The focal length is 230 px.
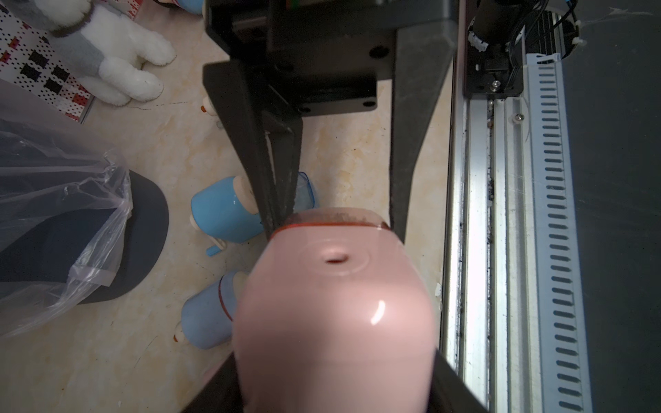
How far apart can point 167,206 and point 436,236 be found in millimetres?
413

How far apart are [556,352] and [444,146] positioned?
243 millimetres

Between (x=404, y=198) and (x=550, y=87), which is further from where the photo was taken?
(x=550, y=87)

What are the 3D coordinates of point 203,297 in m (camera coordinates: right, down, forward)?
(-0.131, 0.088, 0.233)

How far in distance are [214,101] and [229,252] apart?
0.932 feet

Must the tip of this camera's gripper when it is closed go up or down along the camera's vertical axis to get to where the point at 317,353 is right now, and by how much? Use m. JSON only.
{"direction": "up", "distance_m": 0.019}

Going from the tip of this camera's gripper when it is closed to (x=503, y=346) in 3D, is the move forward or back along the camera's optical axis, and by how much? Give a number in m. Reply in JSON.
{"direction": "forward", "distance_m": 0.151}

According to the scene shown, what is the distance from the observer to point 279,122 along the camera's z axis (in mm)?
119

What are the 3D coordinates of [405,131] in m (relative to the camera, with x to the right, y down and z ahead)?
(0.026, -0.025, 0.086)

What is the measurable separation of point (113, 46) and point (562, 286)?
72.8 centimetres

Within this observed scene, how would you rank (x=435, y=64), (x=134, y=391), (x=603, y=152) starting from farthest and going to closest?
(x=134, y=391) > (x=603, y=152) > (x=435, y=64)

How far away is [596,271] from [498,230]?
3.79 inches

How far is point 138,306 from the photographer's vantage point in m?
0.342

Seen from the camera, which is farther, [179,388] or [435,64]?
[179,388]

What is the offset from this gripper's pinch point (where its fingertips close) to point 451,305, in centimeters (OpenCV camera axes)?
(13.5, 5.8, 17.2)

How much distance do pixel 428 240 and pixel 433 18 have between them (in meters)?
0.254

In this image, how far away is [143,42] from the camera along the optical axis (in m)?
0.442

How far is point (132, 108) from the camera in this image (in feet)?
1.535

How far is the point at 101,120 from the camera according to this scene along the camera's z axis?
0.476 meters

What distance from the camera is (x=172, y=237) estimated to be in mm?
364

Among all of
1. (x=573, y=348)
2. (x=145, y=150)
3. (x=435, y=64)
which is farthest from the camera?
(x=145, y=150)

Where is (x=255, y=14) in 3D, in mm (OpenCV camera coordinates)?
(-31, -69, 91)

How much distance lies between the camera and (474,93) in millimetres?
324

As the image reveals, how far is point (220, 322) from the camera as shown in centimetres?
22.4

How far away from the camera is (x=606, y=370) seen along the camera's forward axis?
8.82 inches

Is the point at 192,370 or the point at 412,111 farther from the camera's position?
the point at 192,370

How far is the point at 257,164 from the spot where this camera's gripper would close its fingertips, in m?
0.074
